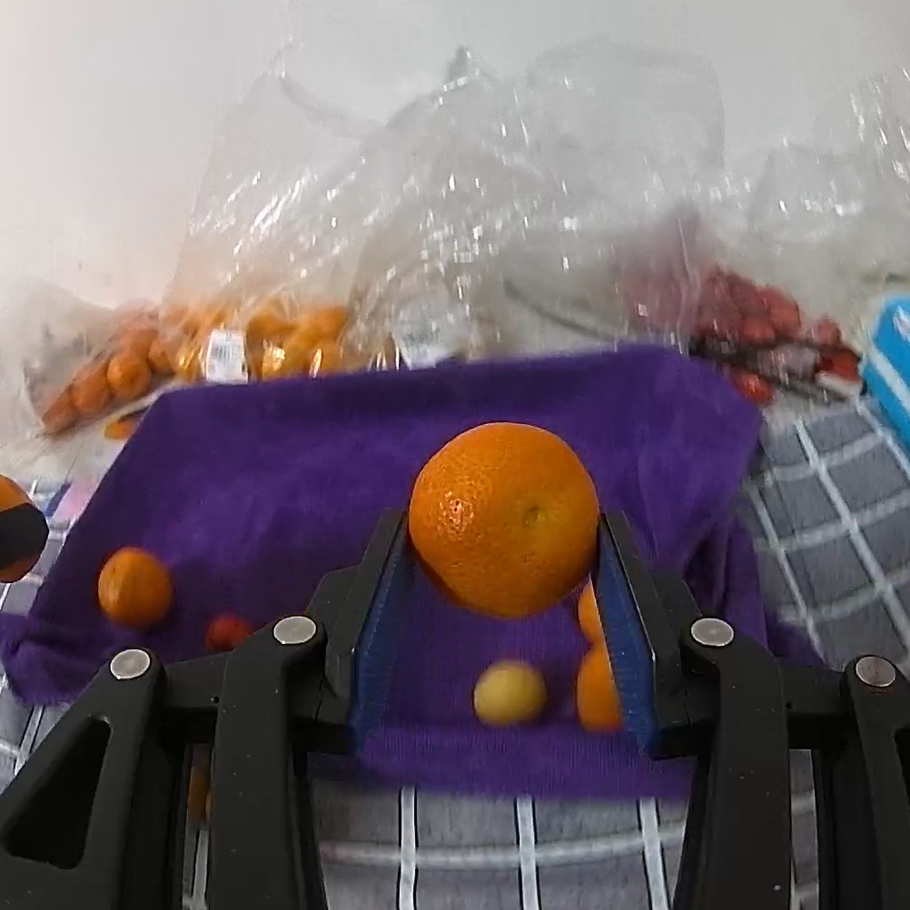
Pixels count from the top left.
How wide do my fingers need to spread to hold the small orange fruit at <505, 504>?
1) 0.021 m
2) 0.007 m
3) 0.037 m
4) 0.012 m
3
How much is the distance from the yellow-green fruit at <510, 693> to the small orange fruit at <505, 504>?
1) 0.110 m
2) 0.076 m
1
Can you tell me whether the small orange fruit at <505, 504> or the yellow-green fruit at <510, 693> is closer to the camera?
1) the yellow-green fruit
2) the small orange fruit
2
